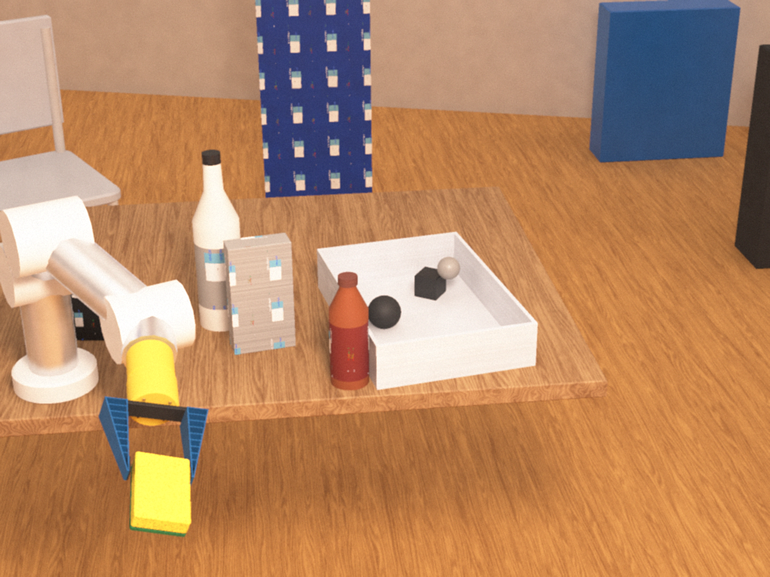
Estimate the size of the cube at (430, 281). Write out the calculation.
Actual span: about 5.6 cm
Edge pixels: (430, 267), (430, 299)
Apparent span = 299 - 267 = 32 px
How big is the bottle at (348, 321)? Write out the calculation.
Actual span: about 18.5 cm
Edge pixels: (347, 272), (350, 390)
Apparent span = sqrt((350 - 347)^2 + (390 - 272)^2) = 118 px
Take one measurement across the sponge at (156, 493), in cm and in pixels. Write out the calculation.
Actual span: about 7.1 cm
Edge pixels: (130, 493), (189, 495)
Apparent span = sqrt((189 - 130)^2 + (495 - 493)^2) = 59 px
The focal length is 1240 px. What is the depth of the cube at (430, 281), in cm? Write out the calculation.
Distance from the camera = focal length * actual span / apparent span = 1240 * 5.6 / 32 = 217.0 cm
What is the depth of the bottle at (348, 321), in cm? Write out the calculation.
Distance from the camera = focal length * actual span / apparent span = 1240 * 18.5 / 118 = 194.4 cm
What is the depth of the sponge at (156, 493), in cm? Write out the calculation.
Distance from the camera = focal length * actual span / apparent span = 1240 * 7.1 / 59 = 149.2 cm
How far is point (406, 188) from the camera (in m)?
4.580
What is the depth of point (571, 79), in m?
5.263
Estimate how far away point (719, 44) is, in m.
4.659
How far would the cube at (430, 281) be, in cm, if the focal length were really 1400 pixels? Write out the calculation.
Distance from the camera = focal length * actual span / apparent span = 1400 * 5.6 / 32 = 245.0 cm
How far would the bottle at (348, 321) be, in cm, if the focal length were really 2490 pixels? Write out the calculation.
Distance from the camera = focal length * actual span / apparent span = 2490 * 18.5 / 118 = 390.4 cm
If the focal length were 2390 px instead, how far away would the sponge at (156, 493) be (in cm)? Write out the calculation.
Distance from the camera = focal length * actual span / apparent span = 2390 * 7.1 / 59 = 287.6 cm
